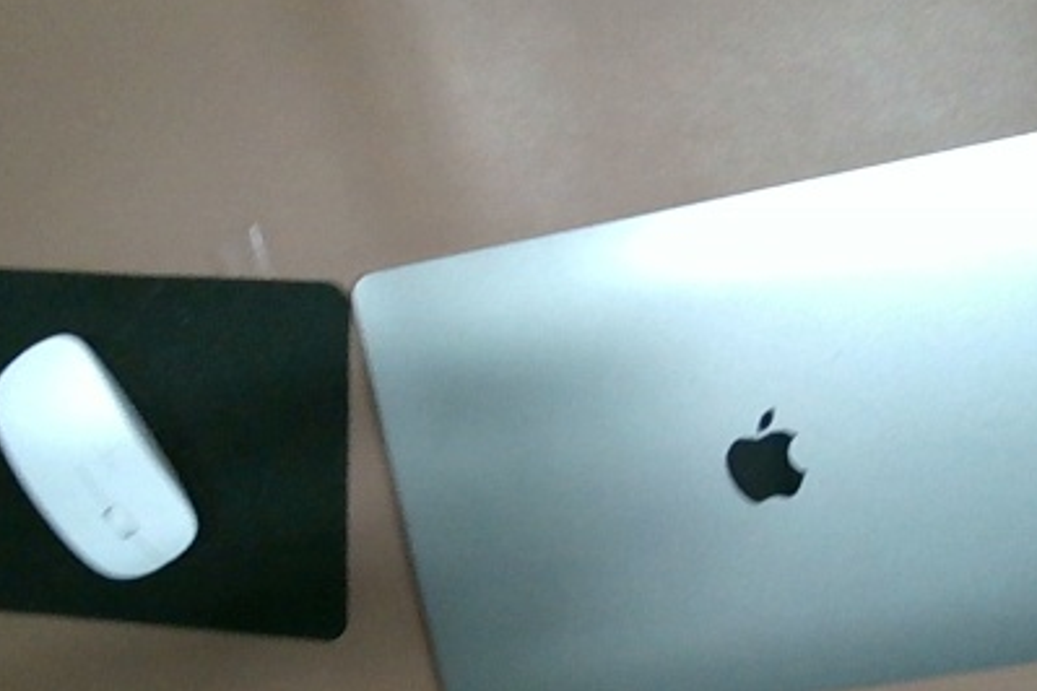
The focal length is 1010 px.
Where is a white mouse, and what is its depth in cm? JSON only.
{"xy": [89, 494], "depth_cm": 43.4}
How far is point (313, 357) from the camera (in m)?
0.436
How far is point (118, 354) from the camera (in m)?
0.447
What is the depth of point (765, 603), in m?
0.423
